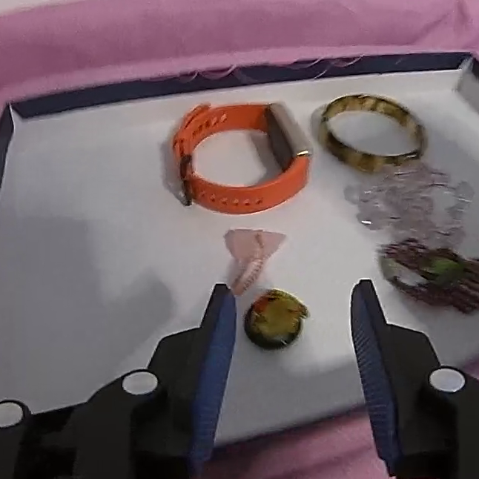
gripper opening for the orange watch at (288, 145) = 0.061 m
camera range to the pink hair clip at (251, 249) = 0.190 m
